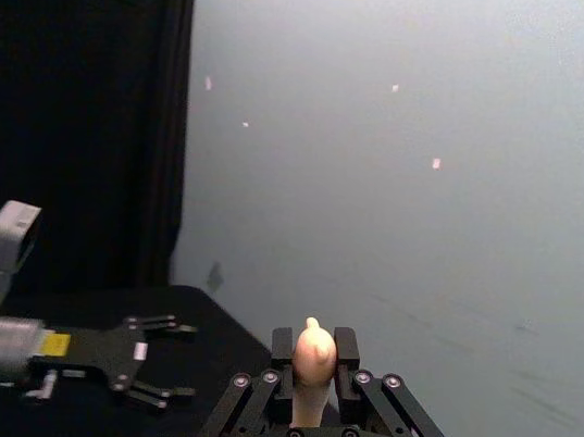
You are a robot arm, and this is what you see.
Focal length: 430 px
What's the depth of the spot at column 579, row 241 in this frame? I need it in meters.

About 0.366 metres.

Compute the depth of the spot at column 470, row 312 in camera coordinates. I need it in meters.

About 0.449 metres.

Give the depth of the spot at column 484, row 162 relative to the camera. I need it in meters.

About 0.434 metres.

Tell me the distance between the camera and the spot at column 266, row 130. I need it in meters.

About 0.752 metres.

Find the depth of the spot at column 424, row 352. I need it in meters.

About 0.494 metres.

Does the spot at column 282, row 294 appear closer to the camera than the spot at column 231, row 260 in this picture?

Yes.

